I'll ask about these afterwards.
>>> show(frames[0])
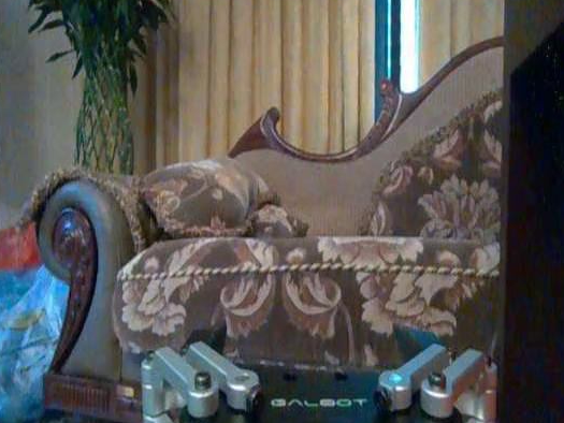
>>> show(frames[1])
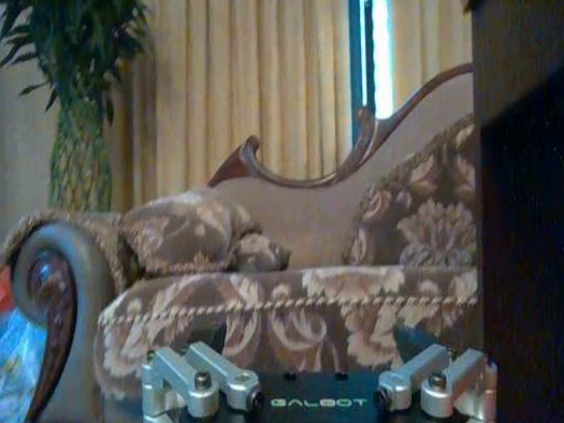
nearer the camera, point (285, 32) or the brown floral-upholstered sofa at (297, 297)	the brown floral-upholstered sofa at (297, 297)
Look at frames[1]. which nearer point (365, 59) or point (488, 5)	point (488, 5)
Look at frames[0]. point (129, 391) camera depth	0.98m
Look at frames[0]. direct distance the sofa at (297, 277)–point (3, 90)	2.26m
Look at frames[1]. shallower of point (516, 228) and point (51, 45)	point (516, 228)
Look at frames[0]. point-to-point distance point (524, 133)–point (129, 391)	1.02m
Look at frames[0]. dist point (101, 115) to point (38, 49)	0.65m
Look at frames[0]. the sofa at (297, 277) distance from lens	0.78m
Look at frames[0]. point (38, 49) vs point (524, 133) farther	point (38, 49)
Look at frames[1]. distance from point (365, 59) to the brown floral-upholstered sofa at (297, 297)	1.85m
